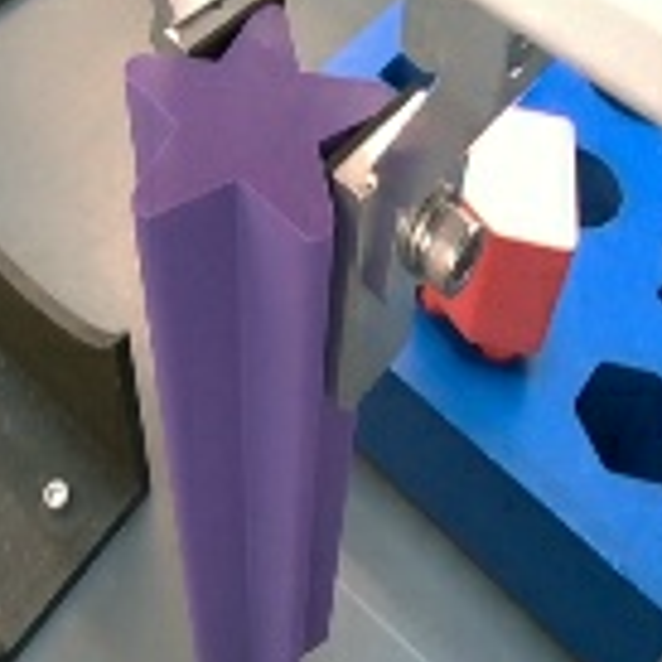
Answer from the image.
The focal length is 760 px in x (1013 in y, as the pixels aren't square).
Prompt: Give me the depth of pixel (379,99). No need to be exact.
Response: 13 centimeters

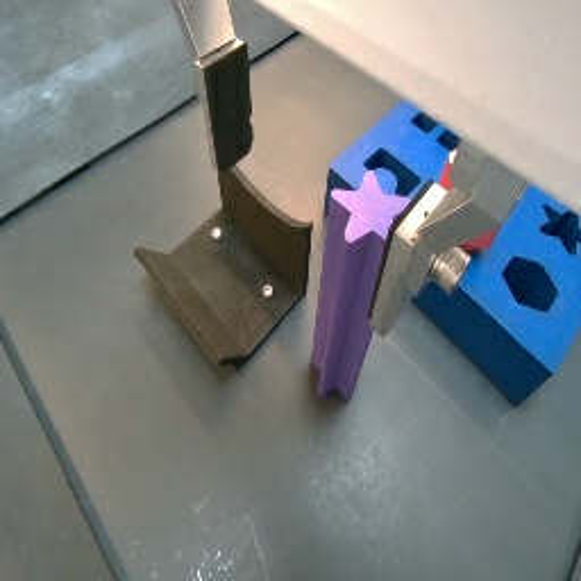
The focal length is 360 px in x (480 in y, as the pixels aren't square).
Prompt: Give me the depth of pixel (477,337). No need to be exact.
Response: 30 centimeters

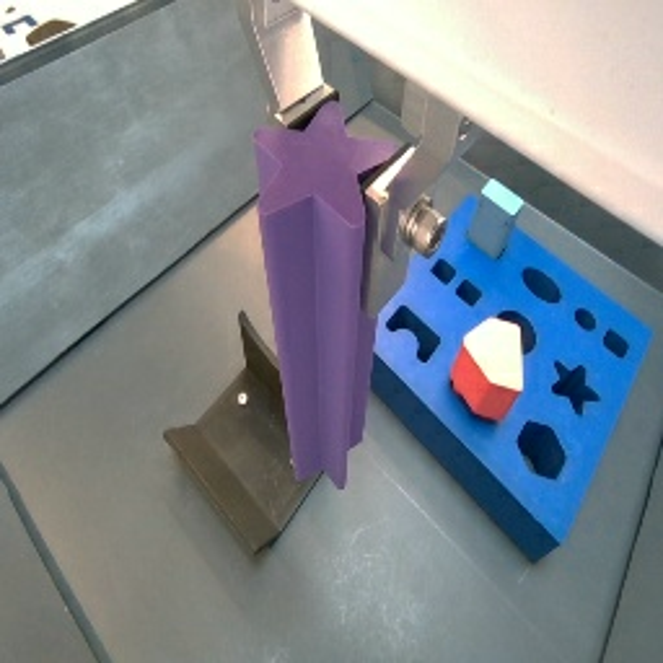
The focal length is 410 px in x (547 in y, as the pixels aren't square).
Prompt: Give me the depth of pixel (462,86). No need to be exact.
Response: 7 centimeters

